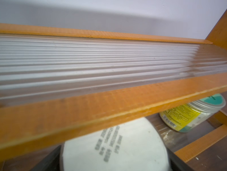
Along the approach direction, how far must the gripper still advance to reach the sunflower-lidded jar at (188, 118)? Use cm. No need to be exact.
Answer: 8 centimetres
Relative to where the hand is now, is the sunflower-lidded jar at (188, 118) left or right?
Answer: Right
